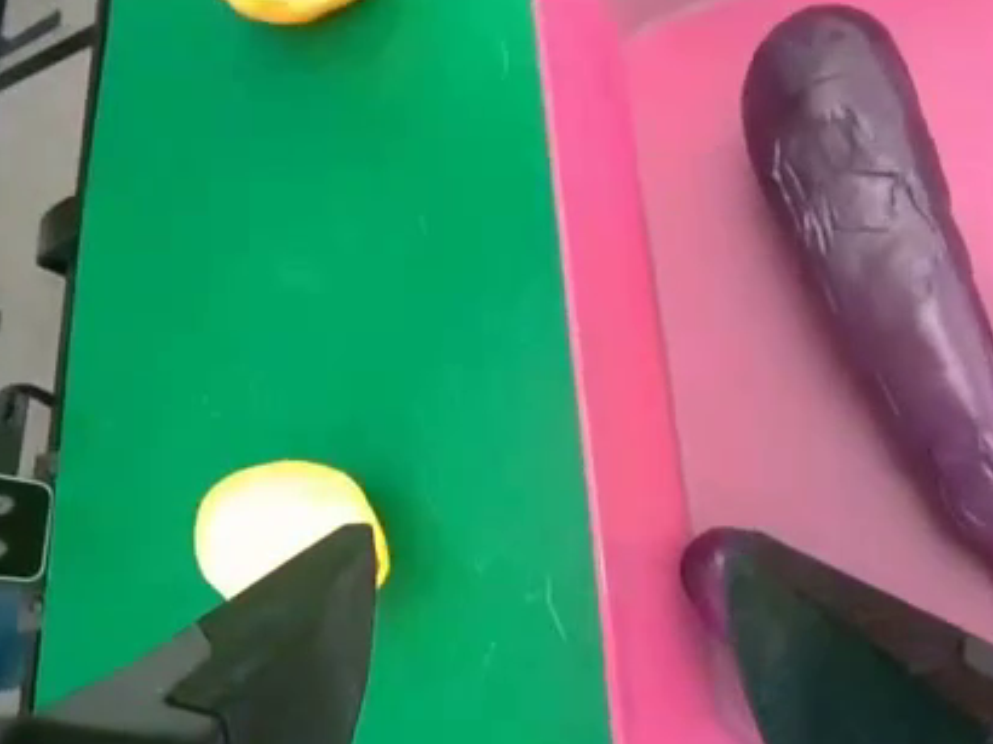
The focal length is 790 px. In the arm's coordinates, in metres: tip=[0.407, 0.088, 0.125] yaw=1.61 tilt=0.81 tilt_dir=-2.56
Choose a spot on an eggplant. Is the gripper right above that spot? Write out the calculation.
Eggplant: pixel (839, 144)
Going straight down, the gripper lands at: (738, 617)
Gap right in the image ≈ 0.042 m
Gap up in the image ≈ 0.110 m
Image right, in the arm's axes = (cos(yaw), sin(yaw)) = (cos(1.61), sin(1.61)) = (-0.039, 0.999)
Image up, in the arm's axes = (-sin(yaw), cos(yaw)) = (-0.999, -0.039)
Move = gap right × image right + gap up × image up = 0.042 × (-0.039, 0.999) + 0.110 × (-0.999, -0.039) = (-0.112, 0.038) m
Target = tip + move = (0.407, 0.088) + (-0.112, 0.038) = (0.295, 0.126) m
Length of the move = √((-0.112)² + 0.038²) = 0.118 m
Lined up (within 0.02 m)? 0.118 ≥ 0.02, so no
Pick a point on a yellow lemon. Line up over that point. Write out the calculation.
Yellow lemon: pixel (279, 502)
Going straight down, the gripper lands at: (738, 617)
Gap right in the image ≈ -0.120 m
Gap up in the image ≈ 0.033 m
Image right, in the arm's axes = (cos(yaw), sin(yaw)) = (cos(1.61), sin(1.61)) = (-0.039, 0.999)
Image up, in the arm's axes = (-sin(yaw), cos(yaw)) = (-0.999, -0.039)
Move = gap right × image right + gap up × image up = -0.120 × (-0.039, 0.999) + 0.033 × (-0.999, -0.039) = (-0.028, -0.121) m
Target = tip + move = (0.407, 0.088) + (-0.028, -0.121) = (0.379, -0.033) m
Length of the move = √((-0.028)² + (-0.121)²) = 0.124 m
Already lined up (within 0.02 m)? 0.124 ≥ 0.02, so no
